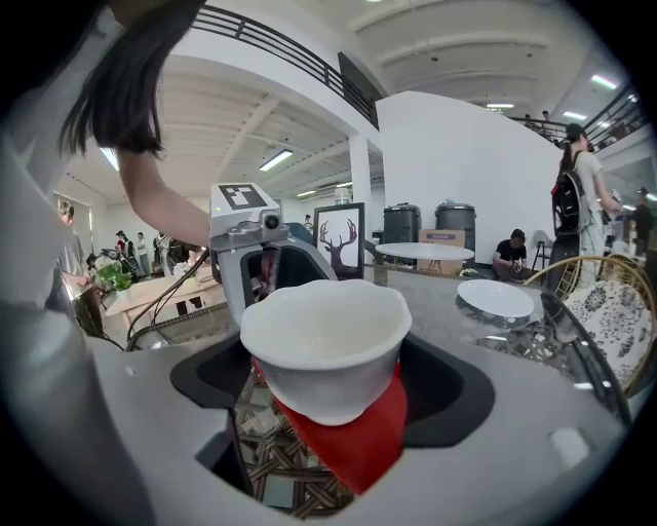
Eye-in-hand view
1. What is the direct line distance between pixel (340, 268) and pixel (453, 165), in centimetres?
around 309.0 cm
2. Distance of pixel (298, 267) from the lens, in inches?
around 7.6 in
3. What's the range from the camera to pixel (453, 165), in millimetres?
around 1977 mm
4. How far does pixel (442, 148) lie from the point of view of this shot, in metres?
around 2.008 m
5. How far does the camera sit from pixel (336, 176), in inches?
around 191.6 in
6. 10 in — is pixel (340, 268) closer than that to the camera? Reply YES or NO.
NO
